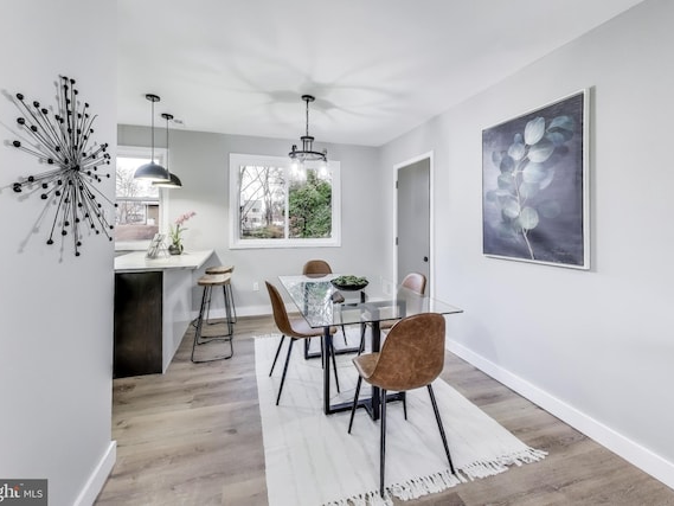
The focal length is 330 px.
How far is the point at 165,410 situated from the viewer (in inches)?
92.7

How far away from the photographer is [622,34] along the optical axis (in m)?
1.85

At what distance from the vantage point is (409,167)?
458 cm

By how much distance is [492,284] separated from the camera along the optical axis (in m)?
2.87

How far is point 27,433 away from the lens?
112 centimetres

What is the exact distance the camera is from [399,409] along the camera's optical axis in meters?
2.34

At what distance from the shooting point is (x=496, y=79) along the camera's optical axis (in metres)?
2.73

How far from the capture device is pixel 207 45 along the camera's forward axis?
90.7 inches

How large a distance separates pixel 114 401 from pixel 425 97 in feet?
12.2

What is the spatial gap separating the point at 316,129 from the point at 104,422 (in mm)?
3706

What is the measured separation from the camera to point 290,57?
8.01 ft

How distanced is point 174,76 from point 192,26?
0.84 metres

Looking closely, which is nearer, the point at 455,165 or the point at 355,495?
the point at 355,495

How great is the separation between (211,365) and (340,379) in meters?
1.25

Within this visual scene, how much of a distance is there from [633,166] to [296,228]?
3.94m

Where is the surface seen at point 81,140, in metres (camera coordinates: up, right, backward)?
(0.49, -1.11, -1.45)

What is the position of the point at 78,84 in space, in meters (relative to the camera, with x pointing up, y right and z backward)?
(0.73, -1.11, -1.44)

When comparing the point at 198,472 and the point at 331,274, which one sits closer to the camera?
the point at 198,472

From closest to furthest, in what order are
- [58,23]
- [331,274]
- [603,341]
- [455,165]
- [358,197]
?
1. [58,23]
2. [603,341]
3. [455,165]
4. [331,274]
5. [358,197]

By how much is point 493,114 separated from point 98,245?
3.04 m

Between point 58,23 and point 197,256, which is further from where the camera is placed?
point 197,256

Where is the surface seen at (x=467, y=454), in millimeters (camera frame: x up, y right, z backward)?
(-1166, 757, -1870)

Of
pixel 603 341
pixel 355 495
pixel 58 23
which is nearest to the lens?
pixel 58 23
